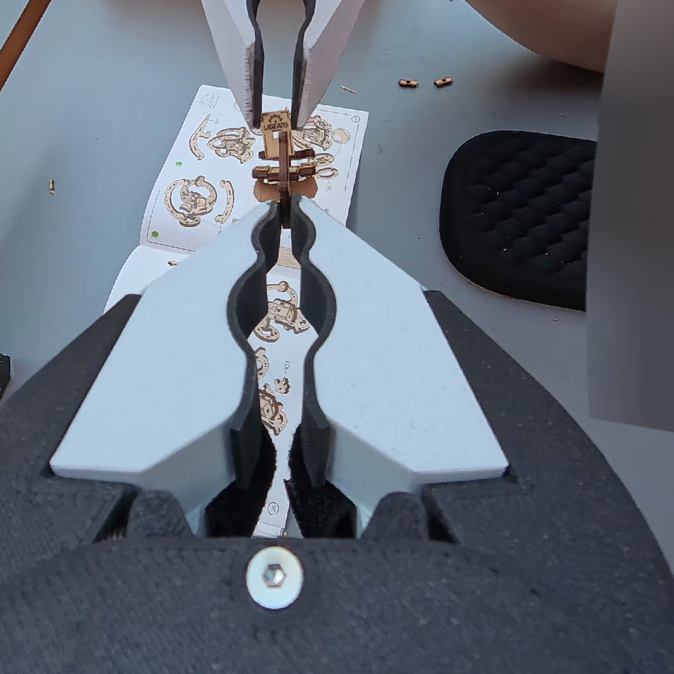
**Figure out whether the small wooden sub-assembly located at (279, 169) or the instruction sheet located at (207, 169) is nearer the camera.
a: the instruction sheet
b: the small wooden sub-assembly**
b

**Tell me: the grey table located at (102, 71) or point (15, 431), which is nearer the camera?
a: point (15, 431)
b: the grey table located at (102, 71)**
a

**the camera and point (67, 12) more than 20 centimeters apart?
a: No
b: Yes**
b

